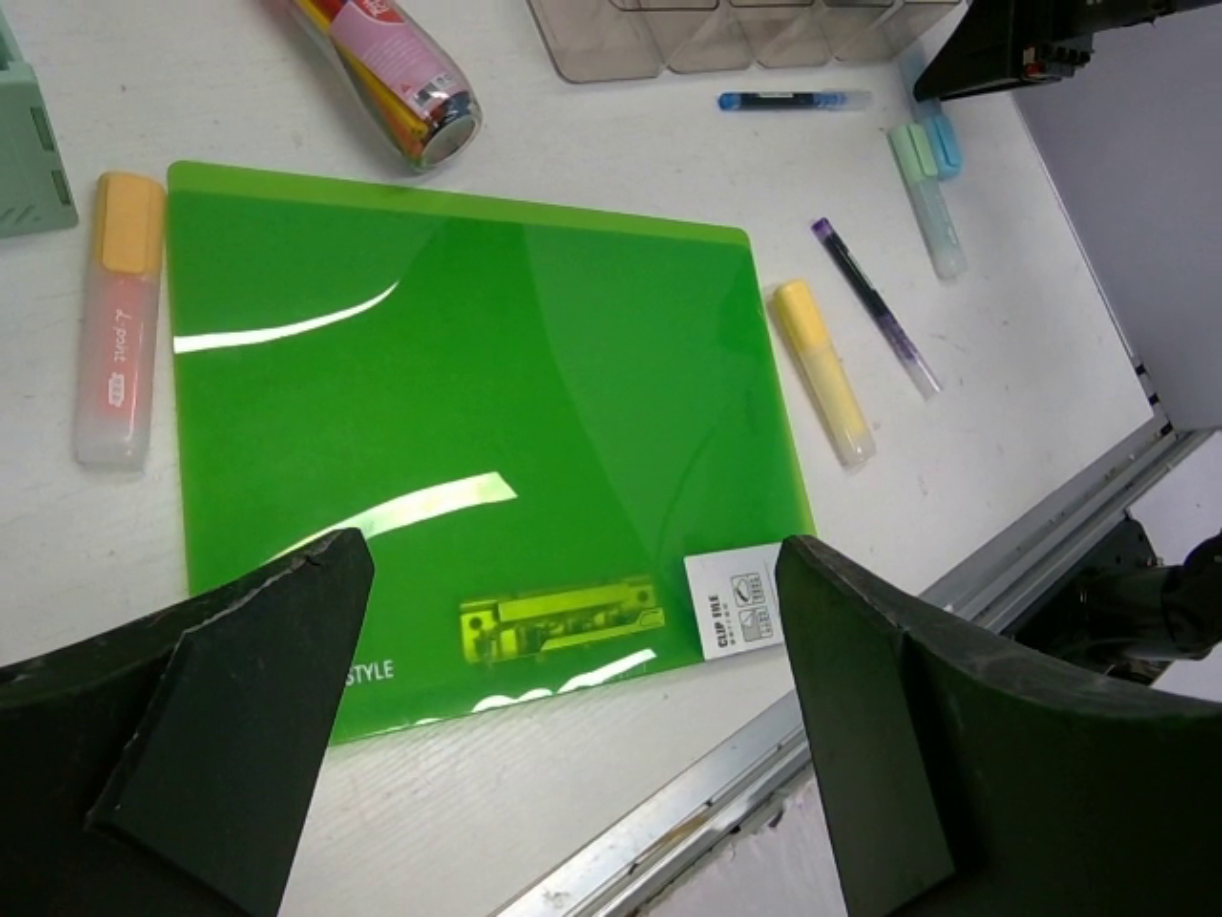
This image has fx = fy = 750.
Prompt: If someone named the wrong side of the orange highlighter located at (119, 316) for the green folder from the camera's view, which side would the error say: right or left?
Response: left

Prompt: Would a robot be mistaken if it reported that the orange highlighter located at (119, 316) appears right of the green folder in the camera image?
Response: yes

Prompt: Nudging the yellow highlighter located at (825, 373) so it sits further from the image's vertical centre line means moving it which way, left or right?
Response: right

